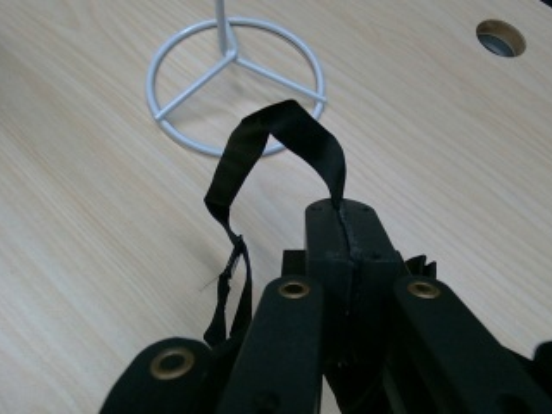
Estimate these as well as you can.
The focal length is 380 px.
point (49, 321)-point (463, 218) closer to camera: point (49, 321)
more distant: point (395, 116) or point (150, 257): point (395, 116)
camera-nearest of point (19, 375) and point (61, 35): point (19, 375)
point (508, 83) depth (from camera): 31.4 centimetres
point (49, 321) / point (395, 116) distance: 27.0 centimetres
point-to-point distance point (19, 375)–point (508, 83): 40.7 centimetres
